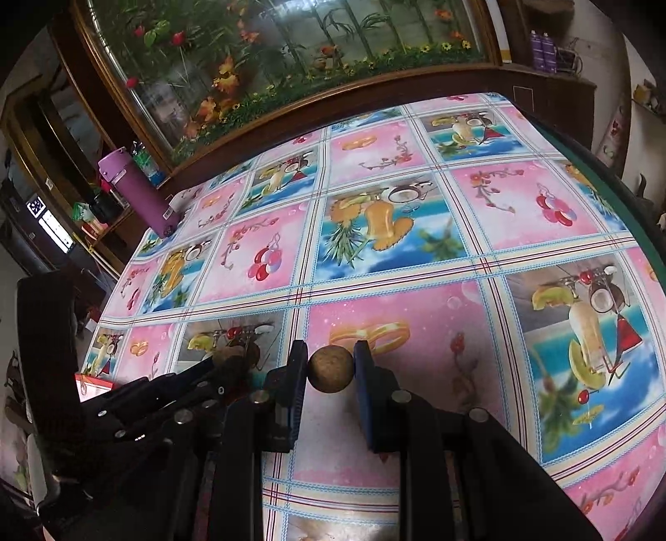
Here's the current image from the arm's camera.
**At what distance from the camera does the desk at (416,232) appear?**
Roughly 0.200 meters.

**The point at (323,284) and the round brown fruit at (331,369): which one is nearer to the camera?**
The round brown fruit at (331,369).

**Tell me the distance from the viewpoint to the point at (263,118).**
Roughly 0.954 meters.

**How far apart are the desk at (416,232) and the round brown fruit at (331,369) in real space, point to point?**
Roughly 0.139 meters.

**I want to know how far the point at (514,264) is from the camera.**
Roughly 0.148 meters.

